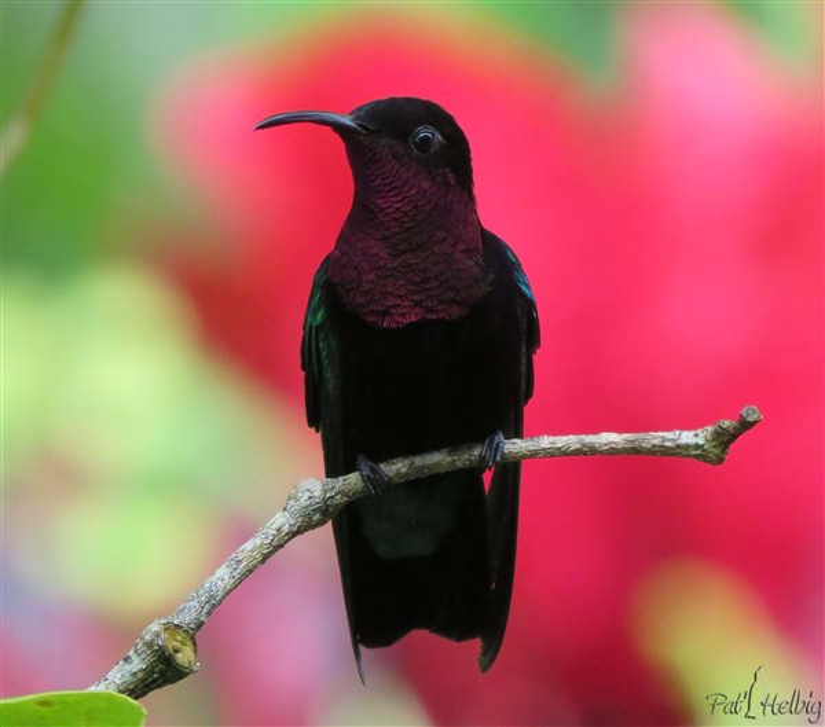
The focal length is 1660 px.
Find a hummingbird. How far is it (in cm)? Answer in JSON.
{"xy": [417, 378], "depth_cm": 32.6}
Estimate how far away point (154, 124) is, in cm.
36.9
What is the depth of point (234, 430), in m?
0.36
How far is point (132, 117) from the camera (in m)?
0.37
